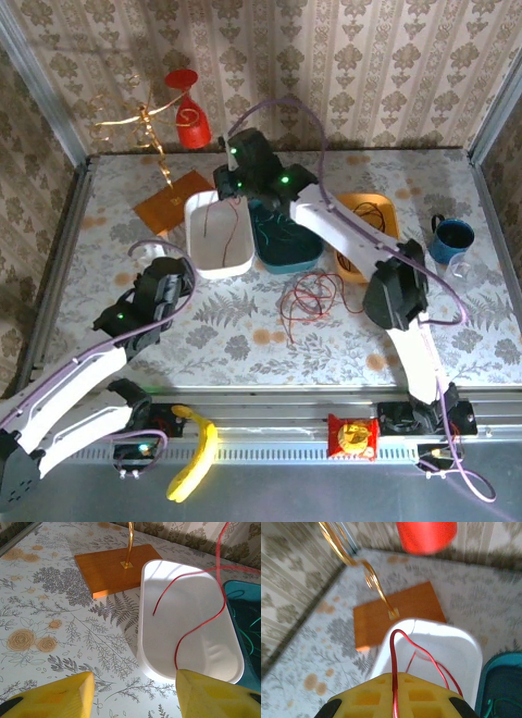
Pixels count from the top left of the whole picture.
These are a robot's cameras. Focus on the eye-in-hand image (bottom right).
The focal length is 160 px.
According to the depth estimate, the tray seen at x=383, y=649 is 29 centimeters from the camera.
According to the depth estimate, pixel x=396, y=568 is 46 centimeters from the camera.
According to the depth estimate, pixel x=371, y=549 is 55 centimeters from the camera.
